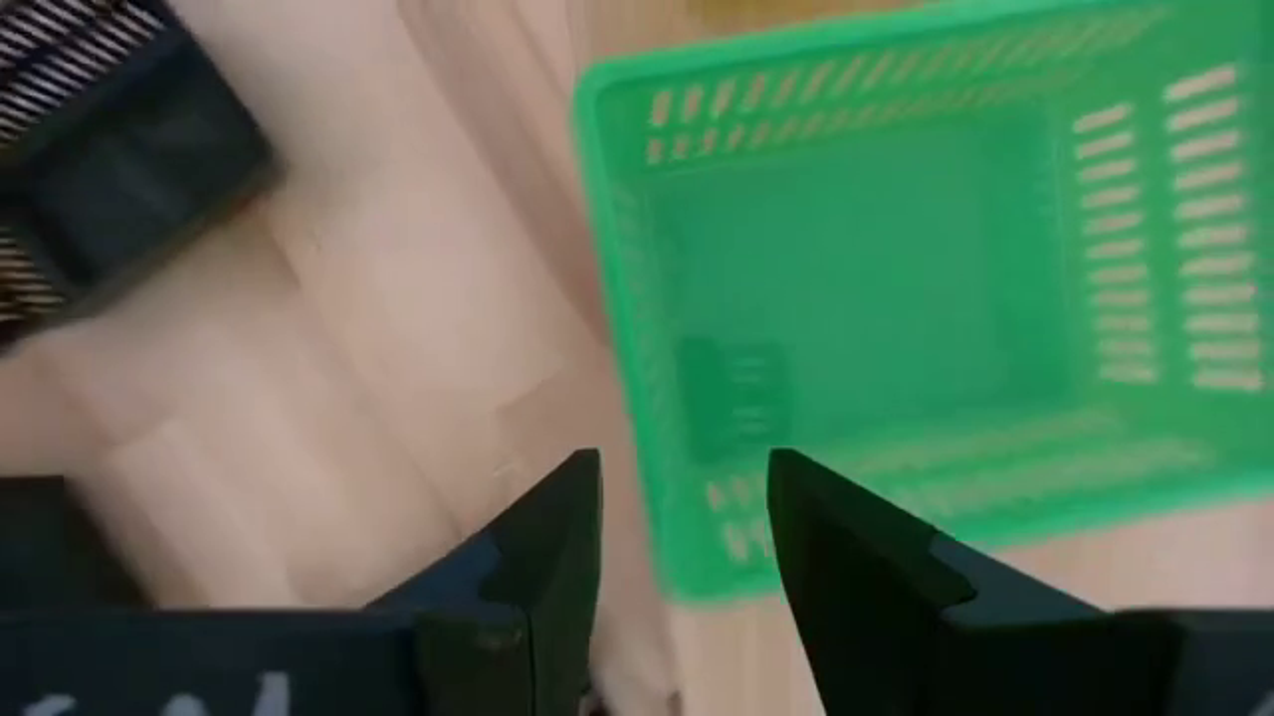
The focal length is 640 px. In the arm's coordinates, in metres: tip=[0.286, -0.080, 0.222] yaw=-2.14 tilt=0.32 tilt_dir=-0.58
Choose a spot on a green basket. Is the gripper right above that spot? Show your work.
Green basket: pixel (1042, 305)
Where the gripper would land: (668, 413)
Offset right in the picture ≈ 0.117 m
Offset up in the picture ≈ 0.034 m
Picture right, in the arm's axes = (cos(yaw), sin(yaw)) = (cos(-2.14), sin(-2.14)) = (-0.539, -0.842)
Picture up, in the arm's axes = (-sin(yaw), cos(yaw)) = (0.842, -0.539)
Move = offset right · picture right + offset up · picture up = 0.117 · (-0.539, -0.842) + 0.034 · (0.842, -0.539) = (-0.034, -0.117) m
Target = tip + move = (0.286, -0.080) + (-0.034, -0.117) = (0.252, -0.197) m
Length of the move = √((-0.034)² + (-0.117)²) = 0.122 m
Lined up (within 0.02 m)? 0.122 ≥ 0.02, so no
